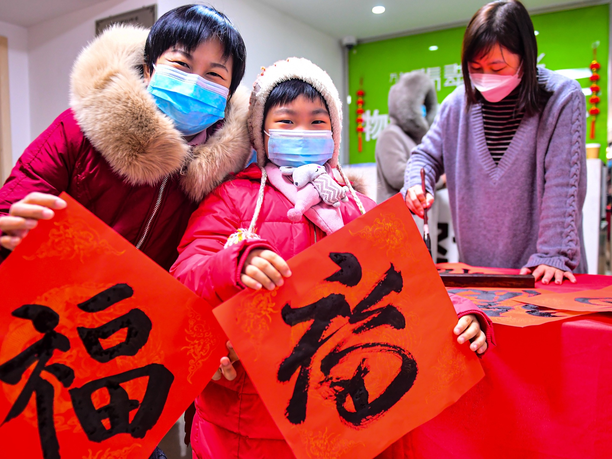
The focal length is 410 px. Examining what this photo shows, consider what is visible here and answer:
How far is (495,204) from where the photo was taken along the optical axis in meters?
1.47

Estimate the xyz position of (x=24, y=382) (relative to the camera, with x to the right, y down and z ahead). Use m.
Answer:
(-0.38, 0.21, 0.54)

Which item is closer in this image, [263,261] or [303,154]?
[263,261]

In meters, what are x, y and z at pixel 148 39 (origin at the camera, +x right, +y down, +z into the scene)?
(-0.35, -0.43, 0.92)

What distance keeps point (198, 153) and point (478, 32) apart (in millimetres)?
1033

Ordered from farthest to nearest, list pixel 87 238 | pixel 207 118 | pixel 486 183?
pixel 486 183 > pixel 207 118 > pixel 87 238

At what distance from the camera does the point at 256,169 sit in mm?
877

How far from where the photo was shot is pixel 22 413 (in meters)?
0.54

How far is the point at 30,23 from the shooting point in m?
3.63

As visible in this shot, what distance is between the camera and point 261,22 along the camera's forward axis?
383 centimetres

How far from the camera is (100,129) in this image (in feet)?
2.59

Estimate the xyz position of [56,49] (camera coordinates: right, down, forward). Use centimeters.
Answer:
(-213, -154, 348)

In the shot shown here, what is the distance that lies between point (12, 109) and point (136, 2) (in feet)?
5.51

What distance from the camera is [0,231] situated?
649 mm

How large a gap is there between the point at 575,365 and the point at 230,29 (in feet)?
3.17

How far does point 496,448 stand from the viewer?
2.61ft

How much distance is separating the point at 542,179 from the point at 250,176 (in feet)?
3.38

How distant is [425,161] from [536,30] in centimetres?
370

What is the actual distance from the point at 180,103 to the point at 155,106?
0.05 m

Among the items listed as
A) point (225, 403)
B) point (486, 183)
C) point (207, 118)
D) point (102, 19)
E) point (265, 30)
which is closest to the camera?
point (225, 403)

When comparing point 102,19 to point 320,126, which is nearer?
point 320,126

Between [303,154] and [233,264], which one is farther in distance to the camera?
[303,154]

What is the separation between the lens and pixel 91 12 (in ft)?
10.7
